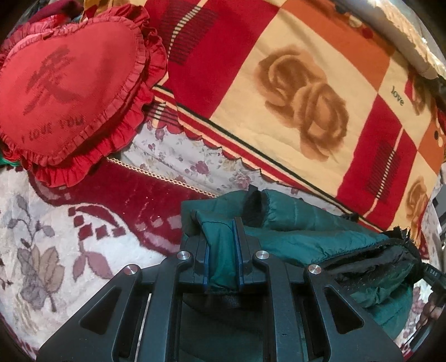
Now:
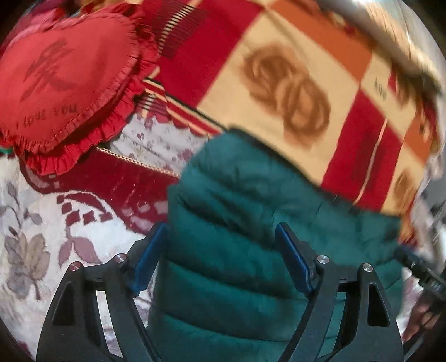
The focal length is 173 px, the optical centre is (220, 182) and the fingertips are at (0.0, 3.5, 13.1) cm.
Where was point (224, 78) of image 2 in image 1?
[237, 86]
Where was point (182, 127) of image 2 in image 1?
[195, 138]
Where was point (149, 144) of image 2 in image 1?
[161, 155]
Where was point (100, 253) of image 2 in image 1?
[114, 269]
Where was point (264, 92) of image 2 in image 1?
[280, 100]
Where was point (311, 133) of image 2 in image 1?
[328, 144]
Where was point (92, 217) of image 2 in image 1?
[105, 232]
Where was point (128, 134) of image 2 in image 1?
[138, 144]
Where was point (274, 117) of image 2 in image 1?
[291, 127]
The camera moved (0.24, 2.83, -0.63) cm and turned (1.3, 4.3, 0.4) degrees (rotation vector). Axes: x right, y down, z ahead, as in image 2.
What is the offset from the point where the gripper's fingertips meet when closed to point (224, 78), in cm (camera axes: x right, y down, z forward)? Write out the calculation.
Same point in image 1: (237, 86)
Lens distortion: too large to triangulate
Depth by eye: about 25.9 cm
Right of the camera: about 0.6 cm
Down from the camera: about -18.0 cm
From the fingertips = (right, down, depth) - fingertips = (0.6, -18.0, 25.9) - (0.0, 3.5, 13.1) = (0.6, -21.5, 12.8) cm
Between the fingers? no
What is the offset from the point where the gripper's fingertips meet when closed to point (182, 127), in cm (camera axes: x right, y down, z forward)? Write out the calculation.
Same point in image 1: (195, 138)
Lens distortion: too large to triangulate
Depth by eye: about 28.0 cm
Right of the camera: about -6.6 cm
Down from the camera: about -9.4 cm
From the fingertips = (right, down, depth) - fingertips = (-6.6, -9.4, 28.0) - (0.0, 3.5, 13.1) = (-6.6, -12.9, 14.9) cm
Between the fingers? no
